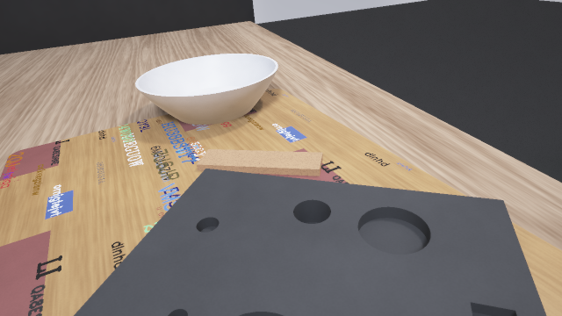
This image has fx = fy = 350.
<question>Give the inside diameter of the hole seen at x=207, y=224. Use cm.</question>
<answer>1.1</answer>
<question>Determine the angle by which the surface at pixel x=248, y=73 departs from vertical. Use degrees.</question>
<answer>37</answer>
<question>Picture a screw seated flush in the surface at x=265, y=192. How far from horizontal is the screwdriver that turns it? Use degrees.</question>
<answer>90</answer>
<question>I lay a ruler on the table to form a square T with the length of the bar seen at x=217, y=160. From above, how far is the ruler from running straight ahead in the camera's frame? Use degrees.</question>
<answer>11</answer>
